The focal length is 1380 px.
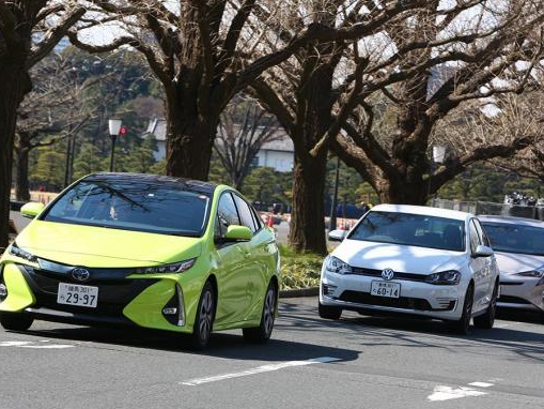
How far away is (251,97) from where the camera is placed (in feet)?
109

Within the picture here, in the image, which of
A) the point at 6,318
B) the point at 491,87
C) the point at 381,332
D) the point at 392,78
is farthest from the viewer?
the point at 491,87

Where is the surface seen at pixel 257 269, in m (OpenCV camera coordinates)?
(-0.14, 0.62, 13.11)

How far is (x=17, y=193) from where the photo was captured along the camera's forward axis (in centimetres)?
5890

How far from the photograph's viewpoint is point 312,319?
1741cm

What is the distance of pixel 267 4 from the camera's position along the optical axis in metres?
24.0

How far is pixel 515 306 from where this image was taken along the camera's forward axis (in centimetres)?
2071

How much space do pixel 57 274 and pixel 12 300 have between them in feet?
1.71

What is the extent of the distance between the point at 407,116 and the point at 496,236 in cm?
1288

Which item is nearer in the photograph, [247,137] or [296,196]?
[296,196]

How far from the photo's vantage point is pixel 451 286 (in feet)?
53.7

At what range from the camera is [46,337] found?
11.8m

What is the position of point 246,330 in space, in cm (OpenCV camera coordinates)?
(-25, 123, 1349)

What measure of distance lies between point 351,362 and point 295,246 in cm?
1805

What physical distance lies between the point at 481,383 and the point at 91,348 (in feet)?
10.7

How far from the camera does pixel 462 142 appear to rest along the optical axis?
1892 inches

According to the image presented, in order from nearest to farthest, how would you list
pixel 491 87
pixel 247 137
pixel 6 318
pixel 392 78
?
pixel 6 318 → pixel 392 78 → pixel 491 87 → pixel 247 137

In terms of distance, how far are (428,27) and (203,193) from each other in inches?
592

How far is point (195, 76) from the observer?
847 inches

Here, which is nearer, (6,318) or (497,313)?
(6,318)

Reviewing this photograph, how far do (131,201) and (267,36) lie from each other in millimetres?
14836

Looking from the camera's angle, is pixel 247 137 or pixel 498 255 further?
pixel 247 137

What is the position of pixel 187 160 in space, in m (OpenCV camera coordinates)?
(-1.34, -0.70, 21.84)
